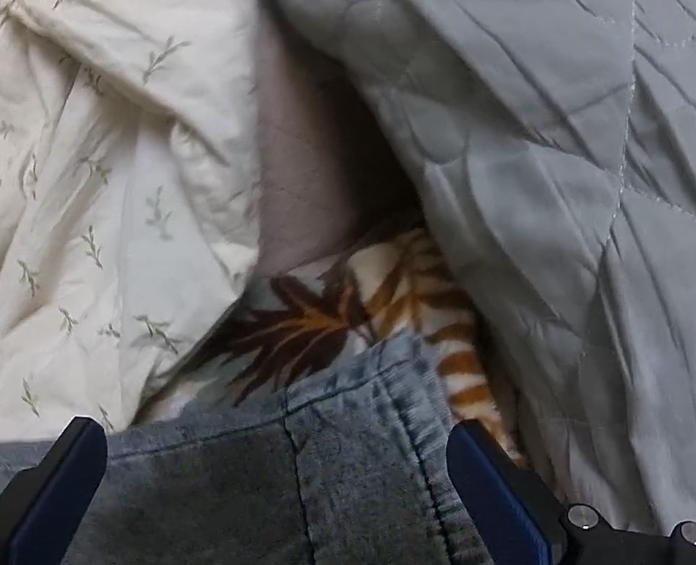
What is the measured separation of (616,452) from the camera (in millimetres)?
106

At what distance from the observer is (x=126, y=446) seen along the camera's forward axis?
201mm

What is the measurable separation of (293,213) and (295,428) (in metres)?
0.105

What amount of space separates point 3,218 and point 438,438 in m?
0.266

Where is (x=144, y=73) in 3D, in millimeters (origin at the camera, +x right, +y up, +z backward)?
(-82, 90, -161)

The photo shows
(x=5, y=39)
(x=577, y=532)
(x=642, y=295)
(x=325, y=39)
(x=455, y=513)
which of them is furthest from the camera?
(x=5, y=39)

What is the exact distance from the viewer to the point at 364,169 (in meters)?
0.232

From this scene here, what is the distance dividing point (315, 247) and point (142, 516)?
0.165 m

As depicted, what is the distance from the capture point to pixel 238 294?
7.63 inches

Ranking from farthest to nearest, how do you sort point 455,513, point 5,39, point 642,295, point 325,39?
1. point 5,39
2. point 325,39
3. point 455,513
4. point 642,295

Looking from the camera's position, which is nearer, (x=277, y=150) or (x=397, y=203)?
(x=277, y=150)

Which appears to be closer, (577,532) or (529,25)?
(577,532)

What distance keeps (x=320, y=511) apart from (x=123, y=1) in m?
0.241

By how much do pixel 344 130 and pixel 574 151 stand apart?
0.134m

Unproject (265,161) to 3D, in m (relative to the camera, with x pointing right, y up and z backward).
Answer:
(-0.039, 0.059, -0.209)

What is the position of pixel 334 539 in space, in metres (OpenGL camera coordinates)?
(-0.002, -0.100, -0.156)

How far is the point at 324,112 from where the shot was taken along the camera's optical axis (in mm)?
215

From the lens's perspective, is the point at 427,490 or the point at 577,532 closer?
the point at 577,532

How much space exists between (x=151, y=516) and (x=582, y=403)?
0.189 m

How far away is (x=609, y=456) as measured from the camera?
0.109m

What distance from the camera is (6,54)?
0.203m

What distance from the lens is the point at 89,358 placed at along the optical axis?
8.43 inches

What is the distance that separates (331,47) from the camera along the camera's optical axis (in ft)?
0.594
